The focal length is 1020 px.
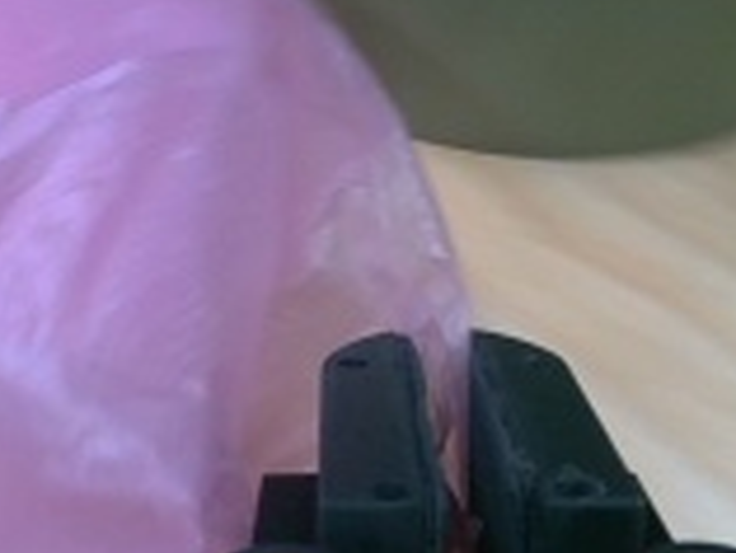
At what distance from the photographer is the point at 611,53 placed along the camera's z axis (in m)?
0.15

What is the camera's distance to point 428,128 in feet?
0.54

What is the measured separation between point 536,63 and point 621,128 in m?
0.02

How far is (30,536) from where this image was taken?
0.310ft

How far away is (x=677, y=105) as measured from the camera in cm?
16.4

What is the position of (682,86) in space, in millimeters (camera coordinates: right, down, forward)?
(49, -29, 161)

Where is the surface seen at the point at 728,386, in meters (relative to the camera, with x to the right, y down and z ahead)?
(0.051, 0.016, 0.143)

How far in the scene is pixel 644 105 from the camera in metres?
0.16

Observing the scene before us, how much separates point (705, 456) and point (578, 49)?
6.1cm

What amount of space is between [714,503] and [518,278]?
42 mm

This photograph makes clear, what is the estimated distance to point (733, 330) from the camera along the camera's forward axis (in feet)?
0.49

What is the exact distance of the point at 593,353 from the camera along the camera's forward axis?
14.4 cm

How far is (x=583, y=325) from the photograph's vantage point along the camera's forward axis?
0.483 feet

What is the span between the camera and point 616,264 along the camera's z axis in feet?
0.51

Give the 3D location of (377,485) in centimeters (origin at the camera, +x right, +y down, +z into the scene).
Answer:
(0.1, 1.6, 7.6)
